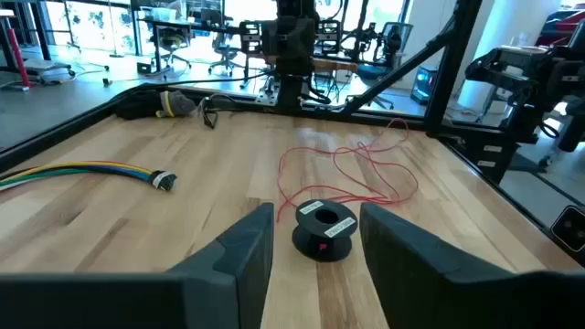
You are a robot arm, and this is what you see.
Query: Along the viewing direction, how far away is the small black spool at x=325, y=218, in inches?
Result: Approximately 13.1 in.
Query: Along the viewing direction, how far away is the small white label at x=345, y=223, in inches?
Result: Approximately 12.5 in.
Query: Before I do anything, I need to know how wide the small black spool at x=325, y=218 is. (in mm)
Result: Around 53 mm across.
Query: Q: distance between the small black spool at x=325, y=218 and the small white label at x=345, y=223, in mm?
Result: The distance is about 25 mm.
